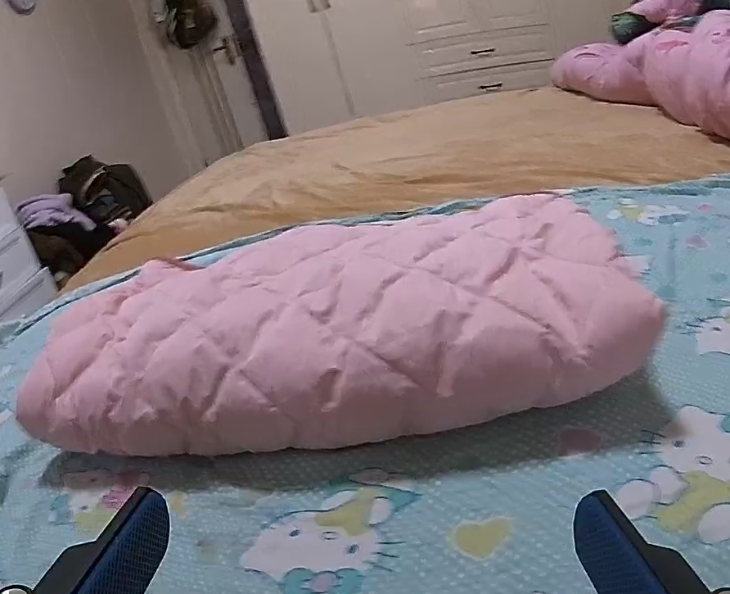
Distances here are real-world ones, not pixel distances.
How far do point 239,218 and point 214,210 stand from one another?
158 millimetres

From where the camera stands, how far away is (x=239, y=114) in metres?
3.13

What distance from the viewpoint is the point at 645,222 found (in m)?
0.58

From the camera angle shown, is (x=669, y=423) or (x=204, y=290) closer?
(x=669, y=423)

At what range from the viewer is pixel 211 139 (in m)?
3.40

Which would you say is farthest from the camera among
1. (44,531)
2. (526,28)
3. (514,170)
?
(526,28)

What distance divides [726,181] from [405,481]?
688 mm

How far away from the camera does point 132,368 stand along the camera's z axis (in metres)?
0.39

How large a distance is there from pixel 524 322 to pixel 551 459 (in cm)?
9.3

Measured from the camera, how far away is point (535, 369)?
30.2cm

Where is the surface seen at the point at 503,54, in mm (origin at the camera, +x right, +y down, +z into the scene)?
(754, -1366, 2498)

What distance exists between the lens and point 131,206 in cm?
227.9

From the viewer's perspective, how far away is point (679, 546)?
0.701 feet

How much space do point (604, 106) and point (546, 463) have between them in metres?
1.36

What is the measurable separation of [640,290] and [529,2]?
8.860 ft

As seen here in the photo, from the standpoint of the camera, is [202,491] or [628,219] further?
[628,219]

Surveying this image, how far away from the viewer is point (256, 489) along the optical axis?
0.35m

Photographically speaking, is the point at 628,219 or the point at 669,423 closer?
the point at 669,423

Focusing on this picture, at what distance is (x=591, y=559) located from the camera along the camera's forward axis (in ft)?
0.31

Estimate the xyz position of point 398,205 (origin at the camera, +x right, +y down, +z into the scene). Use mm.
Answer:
(55, -154, 831)

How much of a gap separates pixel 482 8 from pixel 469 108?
4.228ft

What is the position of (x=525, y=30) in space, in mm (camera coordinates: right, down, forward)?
(869, -1498, 2411)

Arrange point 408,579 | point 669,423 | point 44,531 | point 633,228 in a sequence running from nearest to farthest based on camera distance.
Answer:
point 408,579, point 669,423, point 44,531, point 633,228
